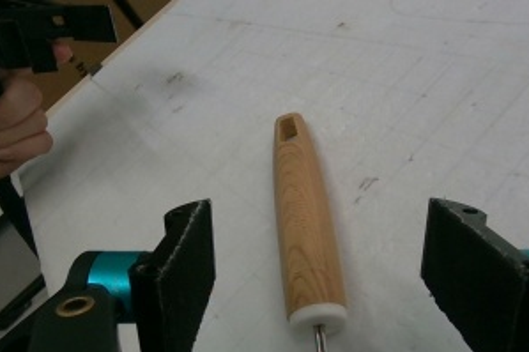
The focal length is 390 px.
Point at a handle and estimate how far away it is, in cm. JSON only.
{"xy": [308, 257], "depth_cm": 14.2}
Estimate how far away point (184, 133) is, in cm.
27.5
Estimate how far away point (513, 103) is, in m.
0.160
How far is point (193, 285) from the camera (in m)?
0.086
